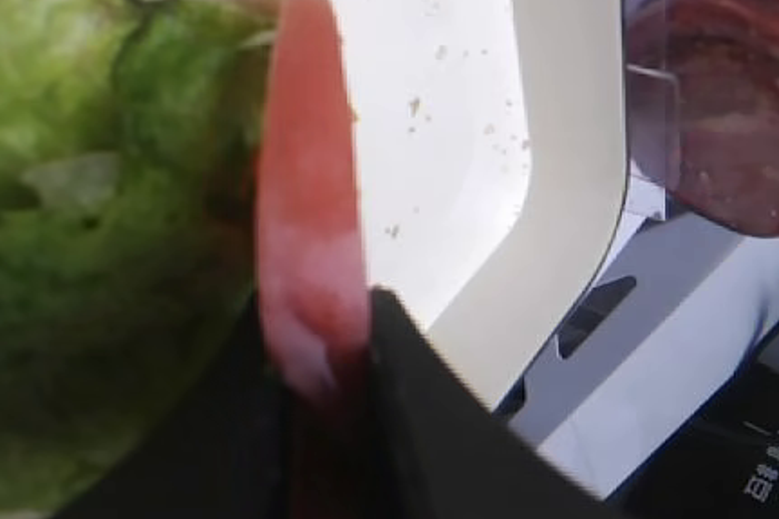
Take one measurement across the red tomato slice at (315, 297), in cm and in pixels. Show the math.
True span ≈ 1.2 cm
Endpoints: (261, 302), (367, 293)
Span in the image = sqrt((367 - 261)^2 + (302 - 293)^2) = 106 px
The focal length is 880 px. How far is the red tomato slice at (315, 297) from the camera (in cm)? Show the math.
Distance from the camera = focal length * true span / span in the image = 880 * 1.2 / 106 = 10.0 cm
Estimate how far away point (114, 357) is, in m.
0.121
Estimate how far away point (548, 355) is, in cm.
45.3
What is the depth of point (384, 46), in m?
0.184
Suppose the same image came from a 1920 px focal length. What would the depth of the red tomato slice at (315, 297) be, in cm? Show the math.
Distance from the camera = focal length * true span / span in the image = 1920 * 1.2 / 106 = 21.7 cm
